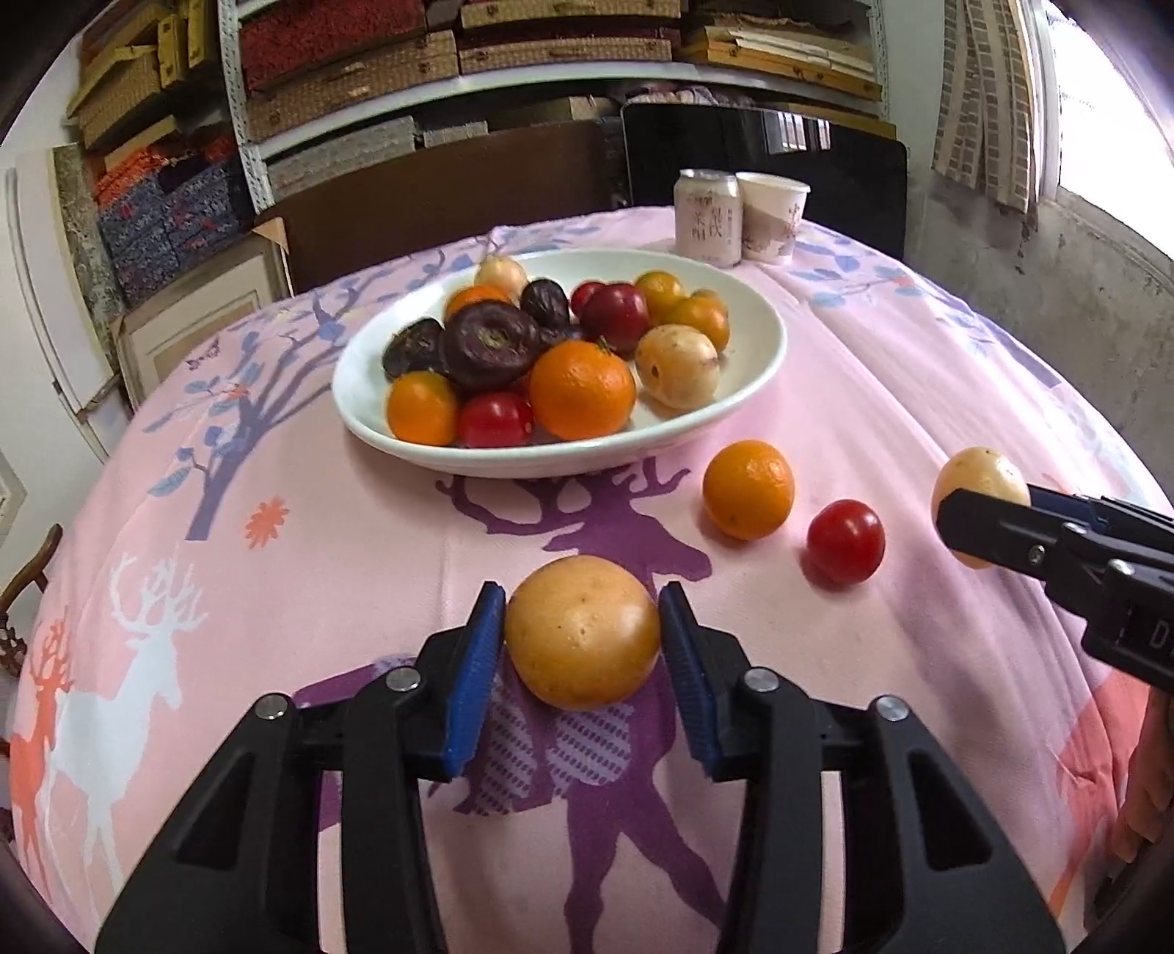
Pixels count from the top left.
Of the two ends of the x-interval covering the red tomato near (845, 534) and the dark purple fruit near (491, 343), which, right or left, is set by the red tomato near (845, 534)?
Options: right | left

right

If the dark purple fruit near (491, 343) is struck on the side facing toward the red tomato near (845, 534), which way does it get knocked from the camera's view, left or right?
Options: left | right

left

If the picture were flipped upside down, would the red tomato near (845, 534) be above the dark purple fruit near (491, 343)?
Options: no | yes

yes

